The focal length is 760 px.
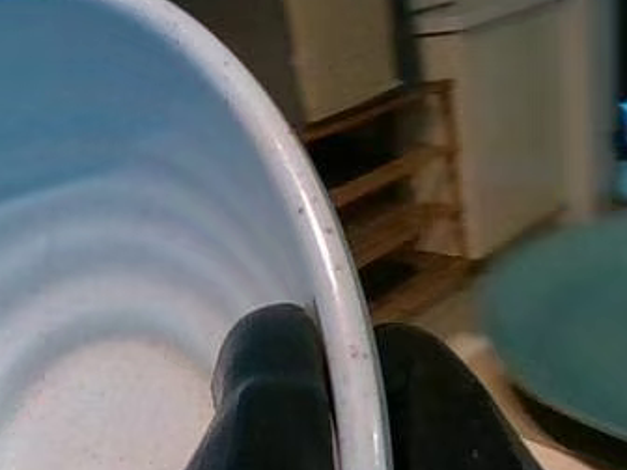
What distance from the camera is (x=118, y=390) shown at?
132 millimetres

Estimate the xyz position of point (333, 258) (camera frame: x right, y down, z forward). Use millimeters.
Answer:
(2, 2, 76)

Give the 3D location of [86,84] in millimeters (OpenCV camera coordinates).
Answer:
(-35, -23, 119)

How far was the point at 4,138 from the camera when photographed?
0.135 meters

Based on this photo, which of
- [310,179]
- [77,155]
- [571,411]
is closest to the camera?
[310,179]

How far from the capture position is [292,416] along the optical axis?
66 mm

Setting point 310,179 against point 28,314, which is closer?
point 310,179

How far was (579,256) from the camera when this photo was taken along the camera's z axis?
1.242 ft

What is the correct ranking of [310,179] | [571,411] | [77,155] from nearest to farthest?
1. [310,179]
2. [77,155]
3. [571,411]

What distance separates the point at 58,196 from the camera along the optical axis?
138mm

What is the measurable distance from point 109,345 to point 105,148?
0.118ft

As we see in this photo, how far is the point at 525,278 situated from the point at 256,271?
283mm

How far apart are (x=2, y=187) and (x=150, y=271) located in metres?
0.036

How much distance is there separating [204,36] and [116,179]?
4.6 cm

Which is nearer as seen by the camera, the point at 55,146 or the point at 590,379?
the point at 55,146

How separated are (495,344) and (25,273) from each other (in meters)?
0.238

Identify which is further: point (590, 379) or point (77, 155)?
point (590, 379)

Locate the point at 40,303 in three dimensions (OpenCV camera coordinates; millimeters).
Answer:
(-53, 13, 144)

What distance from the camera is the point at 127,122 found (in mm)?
120

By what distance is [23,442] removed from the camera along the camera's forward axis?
141 millimetres

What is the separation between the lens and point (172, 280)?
5.01 inches

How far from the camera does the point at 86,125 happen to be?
127 millimetres
